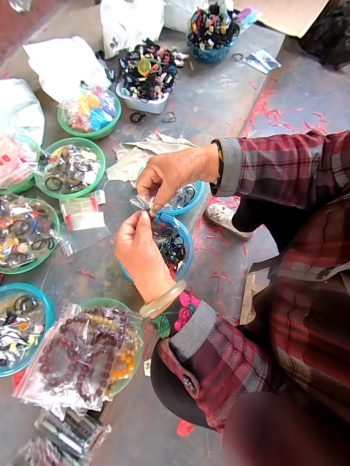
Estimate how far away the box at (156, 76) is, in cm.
69.8
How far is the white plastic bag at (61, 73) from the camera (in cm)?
72.7
